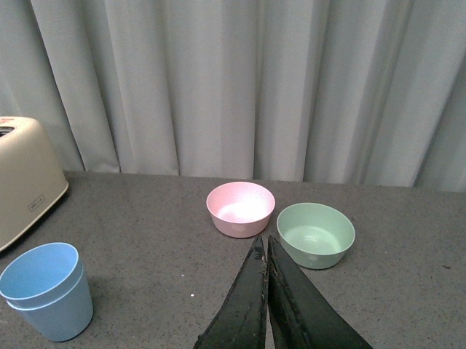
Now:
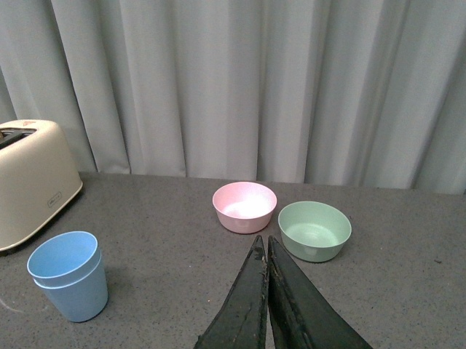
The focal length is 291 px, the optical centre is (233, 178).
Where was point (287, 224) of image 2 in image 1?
[286, 227]
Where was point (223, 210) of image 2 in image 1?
[217, 213]
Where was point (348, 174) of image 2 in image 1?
[349, 171]
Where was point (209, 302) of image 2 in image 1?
[203, 315]
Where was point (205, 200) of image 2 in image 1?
[199, 201]
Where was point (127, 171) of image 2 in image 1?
[116, 170]
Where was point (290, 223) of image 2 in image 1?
[290, 226]
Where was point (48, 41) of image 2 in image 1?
[25, 30]
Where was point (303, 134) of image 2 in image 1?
[302, 131]
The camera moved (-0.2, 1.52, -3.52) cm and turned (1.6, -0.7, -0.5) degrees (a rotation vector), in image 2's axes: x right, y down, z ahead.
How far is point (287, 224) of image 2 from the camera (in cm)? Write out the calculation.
Match in image 1: (286, 227)
Lens distortion: small
Without the rotation = (286, 227) rotated by (-1.6, 0.7, 0.5) degrees = (289, 236)
Disparity in y = 236 - 224 = 12 px
Pixels from centre = 236 - 178 = 58 px
Depth = (focal length · move down - pixels from centre · move ahead) / disparity = (291 · 1.52 - 58 · (-3.52)) / 12 = (442.32 - (-204.16)) / 12 = 646.48 / 12 = 53.9 cm
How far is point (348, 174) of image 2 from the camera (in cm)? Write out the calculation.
Match in image 1: (349, 171)
Lens distortion: small
Without the rotation = (349, 171) rotated by (-1.6, 0.7, 0.5) degrees = (353, 180)
Disparity in y = 180 - 174 = 6 px, too small to triangulate
Depth ≈ 68.1 cm
